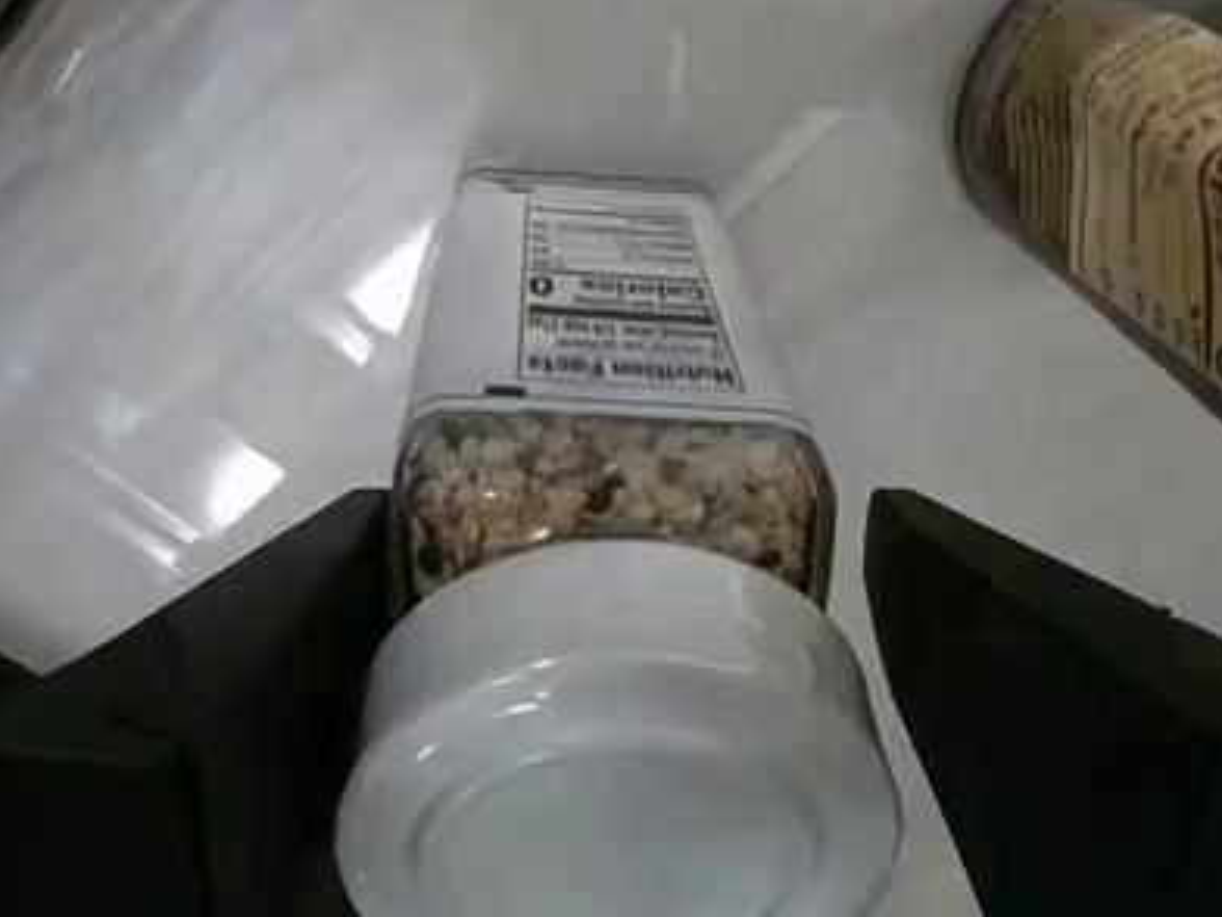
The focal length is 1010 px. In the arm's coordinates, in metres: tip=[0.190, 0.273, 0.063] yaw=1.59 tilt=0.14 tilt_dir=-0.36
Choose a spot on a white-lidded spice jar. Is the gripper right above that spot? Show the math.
White-lidded spice jar: at (609, 469)
Going straight down, the gripper lands at: (642, 540)
Error right in the image: about -0.004 m
Error up in the image: about 0.022 m
Image right, in the arm's axes = (cos(yaw), sin(yaw)) = (cos(1.59), sin(1.59)) = (-0.019, 1.000)
Image up, in the arm's axes = (-sin(yaw), cos(yaw)) = (-1.000, -0.019)
Move = error right * image right + error up * image up = -0.004 * (-0.019, 1.000) + 0.022 * (-1.000, -0.019) = (-0.022, -0.004) m
Goal = tip + move = (0.190, 0.273) + (-0.022, -0.004) = (0.168, 0.269) m
Length of the move = sqrt((-0.022)^2 + (-0.004)^2) = 0.022 m
Lined up (within 0.02 m)? 0.022 >= 0.02, so no
